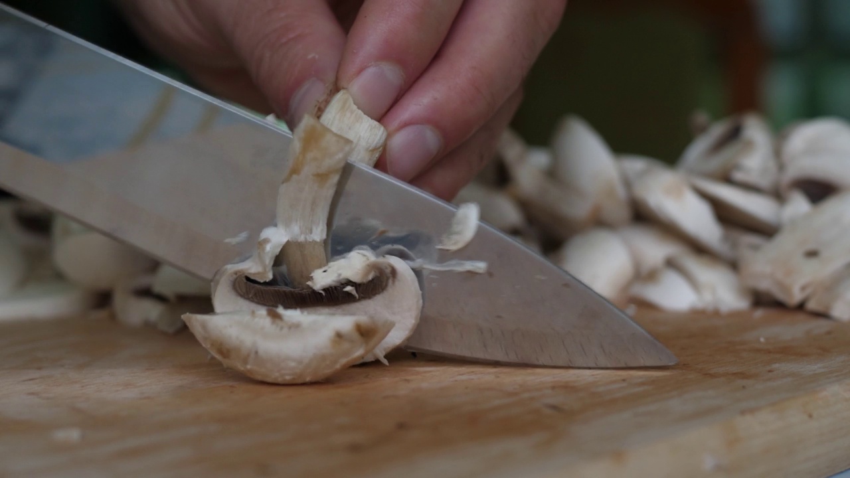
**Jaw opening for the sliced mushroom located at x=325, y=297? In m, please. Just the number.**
0.043

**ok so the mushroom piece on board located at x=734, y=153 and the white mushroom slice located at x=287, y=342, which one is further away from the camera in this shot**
mushroom piece on board

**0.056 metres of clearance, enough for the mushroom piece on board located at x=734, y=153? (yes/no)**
Yes

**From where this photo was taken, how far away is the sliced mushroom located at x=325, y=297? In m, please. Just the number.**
0.238

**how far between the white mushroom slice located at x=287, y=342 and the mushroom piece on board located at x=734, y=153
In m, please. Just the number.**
0.197

